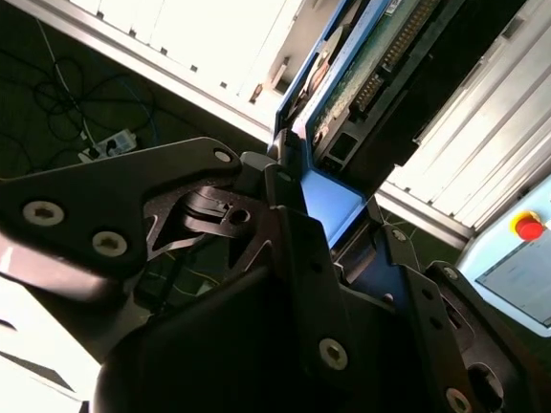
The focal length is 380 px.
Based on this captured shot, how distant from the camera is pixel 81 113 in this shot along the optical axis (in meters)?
1.355

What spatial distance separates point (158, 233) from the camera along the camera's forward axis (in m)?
0.100

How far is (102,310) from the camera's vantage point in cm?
7.0

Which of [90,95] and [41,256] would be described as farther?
[90,95]

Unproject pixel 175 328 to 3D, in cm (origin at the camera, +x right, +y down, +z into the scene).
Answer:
(-1.7, 2.1, 6.6)

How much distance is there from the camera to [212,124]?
134.6cm

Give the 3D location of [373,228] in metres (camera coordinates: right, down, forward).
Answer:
(0.034, 0.008, 0.132)

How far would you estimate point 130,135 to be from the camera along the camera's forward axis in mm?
1373

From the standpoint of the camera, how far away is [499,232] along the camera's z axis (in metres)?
0.493

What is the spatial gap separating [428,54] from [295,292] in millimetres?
81

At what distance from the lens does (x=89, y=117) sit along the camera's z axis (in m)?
1.355

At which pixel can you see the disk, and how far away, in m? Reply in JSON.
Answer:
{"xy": [380, 50], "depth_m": 0.118}

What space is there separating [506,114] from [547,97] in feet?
0.156

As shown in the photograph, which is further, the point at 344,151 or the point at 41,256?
the point at 344,151

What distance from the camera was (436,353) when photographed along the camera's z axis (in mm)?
80

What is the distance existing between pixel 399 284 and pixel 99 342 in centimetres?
7.3

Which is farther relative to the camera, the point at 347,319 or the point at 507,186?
the point at 507,186

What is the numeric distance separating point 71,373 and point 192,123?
134.5cm
